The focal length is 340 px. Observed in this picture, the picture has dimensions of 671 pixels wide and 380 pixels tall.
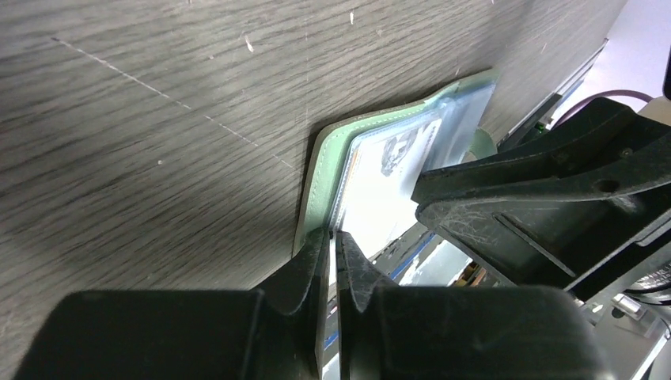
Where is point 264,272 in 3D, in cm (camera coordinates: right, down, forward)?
(-2.8, 3.2, 13.8)

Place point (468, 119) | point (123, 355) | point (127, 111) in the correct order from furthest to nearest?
point (468, 119), point (127, 111), point (123, 355)

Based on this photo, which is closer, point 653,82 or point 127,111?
point 127,111

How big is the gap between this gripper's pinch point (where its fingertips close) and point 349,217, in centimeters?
1.1

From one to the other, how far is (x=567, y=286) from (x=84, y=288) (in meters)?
0.188

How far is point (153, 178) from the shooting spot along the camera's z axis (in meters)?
0.077

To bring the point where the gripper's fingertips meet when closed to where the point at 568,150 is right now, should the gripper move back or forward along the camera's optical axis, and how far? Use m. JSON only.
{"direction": "forward", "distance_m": 0.029}

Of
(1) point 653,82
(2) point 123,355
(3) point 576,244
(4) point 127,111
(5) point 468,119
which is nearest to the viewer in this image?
(2) point 123,355

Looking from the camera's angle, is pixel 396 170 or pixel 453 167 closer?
pixel 396 170

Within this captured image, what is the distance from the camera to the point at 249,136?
0.301ft

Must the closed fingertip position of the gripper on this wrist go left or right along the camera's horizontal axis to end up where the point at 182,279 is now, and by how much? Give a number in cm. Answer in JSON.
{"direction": "left", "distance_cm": 4.4}

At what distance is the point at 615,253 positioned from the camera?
0.491 feet

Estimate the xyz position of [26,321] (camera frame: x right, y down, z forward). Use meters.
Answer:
(-0.066, 0.028, 0.073)

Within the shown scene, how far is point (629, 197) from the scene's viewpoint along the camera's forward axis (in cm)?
14.5

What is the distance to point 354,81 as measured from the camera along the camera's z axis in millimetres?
113

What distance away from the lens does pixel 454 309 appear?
0.107ft

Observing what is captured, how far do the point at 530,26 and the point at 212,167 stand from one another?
22.8 centimetres

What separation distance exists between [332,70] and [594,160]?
162 millimetres

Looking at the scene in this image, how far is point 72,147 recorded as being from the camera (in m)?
0.061

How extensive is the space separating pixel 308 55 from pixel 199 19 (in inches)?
1.27

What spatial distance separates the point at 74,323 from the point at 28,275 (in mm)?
52

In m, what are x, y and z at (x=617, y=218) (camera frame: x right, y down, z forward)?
(0.127, 0.012, 0.152)

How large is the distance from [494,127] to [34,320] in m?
0.314

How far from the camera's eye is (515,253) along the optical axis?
169mm

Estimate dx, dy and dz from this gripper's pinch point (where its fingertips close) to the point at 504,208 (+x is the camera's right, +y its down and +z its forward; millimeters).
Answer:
(79, -10, 6)

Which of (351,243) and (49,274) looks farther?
(351,243)

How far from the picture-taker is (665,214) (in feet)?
0.459
